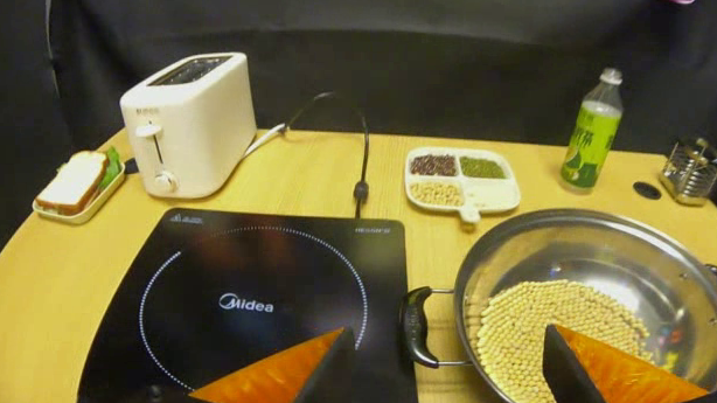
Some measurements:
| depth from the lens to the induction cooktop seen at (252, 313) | 27 centimetres |
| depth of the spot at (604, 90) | 38 centimetres |
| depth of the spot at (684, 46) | 48 centimetres |
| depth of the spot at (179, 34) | 58 centimetres |
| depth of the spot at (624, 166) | 51 centimetres |
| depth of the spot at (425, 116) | 68 centimetres |
